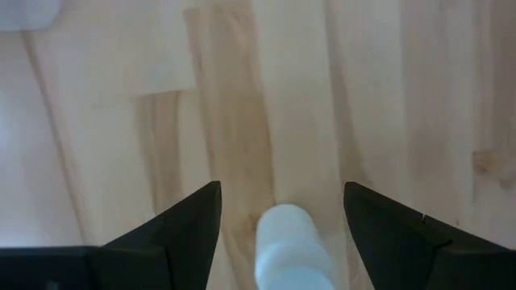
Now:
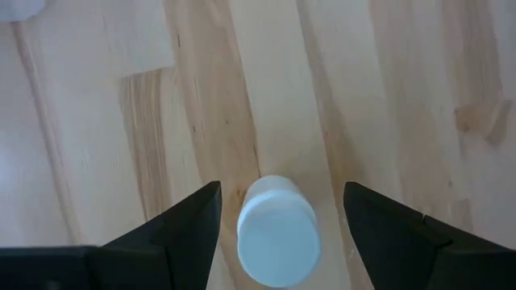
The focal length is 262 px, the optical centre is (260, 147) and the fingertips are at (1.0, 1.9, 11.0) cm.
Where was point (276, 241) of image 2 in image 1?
out of view
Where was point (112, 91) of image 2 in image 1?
[128, 109]
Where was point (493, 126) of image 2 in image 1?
[510, 171]
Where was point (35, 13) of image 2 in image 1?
[49, 21]
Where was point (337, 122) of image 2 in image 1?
[355, 158]
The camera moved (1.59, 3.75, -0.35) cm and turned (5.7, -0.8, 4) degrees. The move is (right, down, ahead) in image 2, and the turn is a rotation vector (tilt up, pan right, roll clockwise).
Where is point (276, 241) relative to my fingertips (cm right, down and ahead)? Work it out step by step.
In image 1: out of view, so can't triangulate
Depth by eye: about 11.8 cm
Right of the camera = (x - centre x) * depth / focal length = (276 - 260) * 11.8 / 262 = 0.7 cm
Down from the camera = (y - centre y) * depth / focal length = (241 - 147) * 11.8 / 262 = 4.2 cm
Offset = (right, down, depth) - fingertips = (0.7, 4.2, 11.8) - (1.0, 1.9, 11.0) = (-0.3, 2.3, 0.8) cm
Between the fingers? no
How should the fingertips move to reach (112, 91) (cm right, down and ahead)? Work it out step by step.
In image 1: (128, 109)
Lens distortion: small
With the camera's turn undone = (128, 109) rotated by (-5.7, 0.8, -4) degrees = (132, 144)
Shift in y = 144 - 91 = 53 px
Pixels from centre = 144 - 147 = -3 px
Depth = (focal length * move down - pixels from centre * move ahead) / shift = (262 * 3.75 - (-3) * (-0.35)) / 53 = (982.5 - 1.05) / 53 = 981.45 / 53 = 18.5 cm
Right of the camera: about -10.6 cm
Down from the camera: about -4.0 cm
Offset = (right, down, depth) - fingertips = (-10.6, -4.0, 18.5) - (1.0, 1.9, 11.0) = (-11.6, -5.9, 7.5) cm
Between the fingers? no
